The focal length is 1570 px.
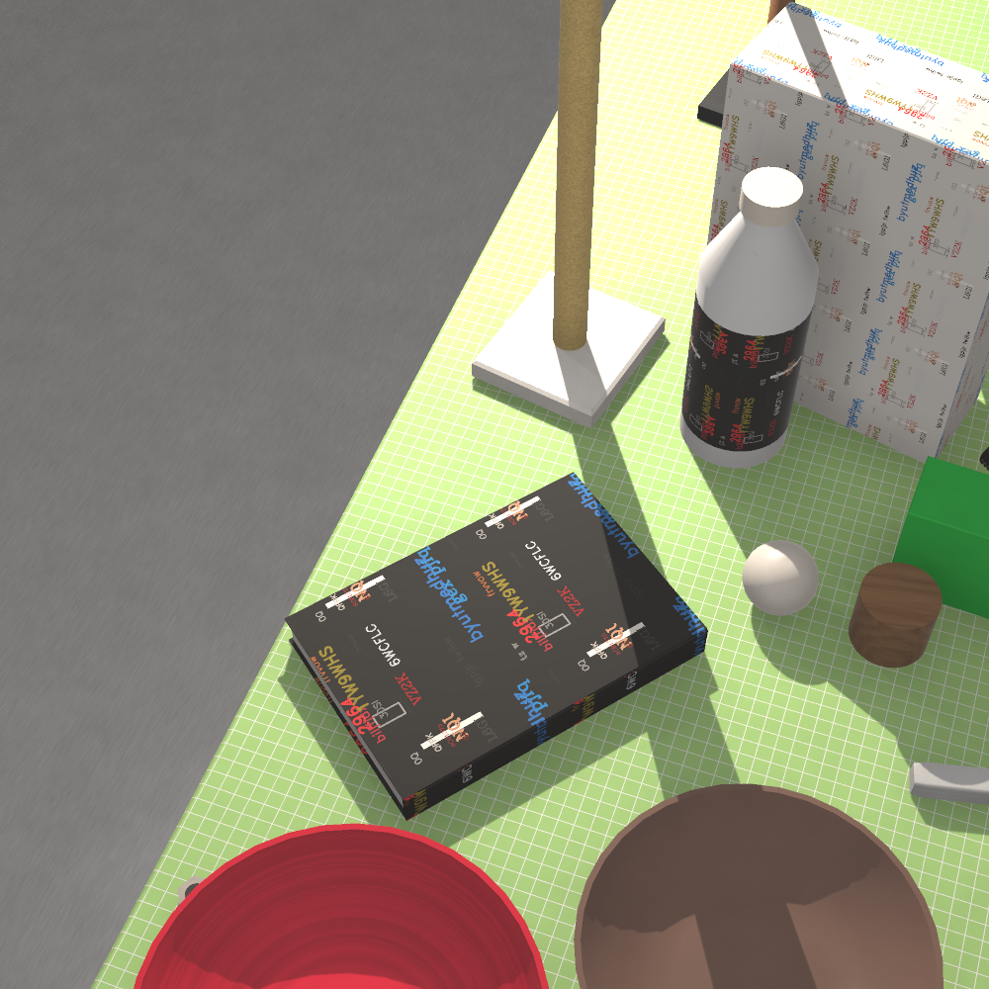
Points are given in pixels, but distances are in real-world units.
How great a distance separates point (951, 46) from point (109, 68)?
150.2cm

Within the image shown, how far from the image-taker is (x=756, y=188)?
77.3cm

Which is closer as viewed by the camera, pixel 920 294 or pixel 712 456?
pixel 920 294

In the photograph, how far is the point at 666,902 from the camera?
730mm

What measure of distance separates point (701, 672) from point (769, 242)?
222mm

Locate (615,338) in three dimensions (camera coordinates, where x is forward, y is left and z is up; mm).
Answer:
(942, -73, 94)

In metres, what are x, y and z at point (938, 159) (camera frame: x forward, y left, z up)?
(0.750, -0.212, 0.160)

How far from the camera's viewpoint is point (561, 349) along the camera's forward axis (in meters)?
0.937

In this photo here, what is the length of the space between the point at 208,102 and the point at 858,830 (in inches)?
70.34

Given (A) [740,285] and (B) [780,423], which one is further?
(B) [780,423]

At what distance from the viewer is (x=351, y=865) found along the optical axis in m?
0.725

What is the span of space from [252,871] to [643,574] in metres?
0.256

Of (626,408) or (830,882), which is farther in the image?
(626,408)

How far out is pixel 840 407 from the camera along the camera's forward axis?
35.72 inches

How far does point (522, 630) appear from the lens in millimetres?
807

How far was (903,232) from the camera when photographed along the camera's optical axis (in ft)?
2.601

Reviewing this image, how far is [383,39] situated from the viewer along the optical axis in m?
2.338

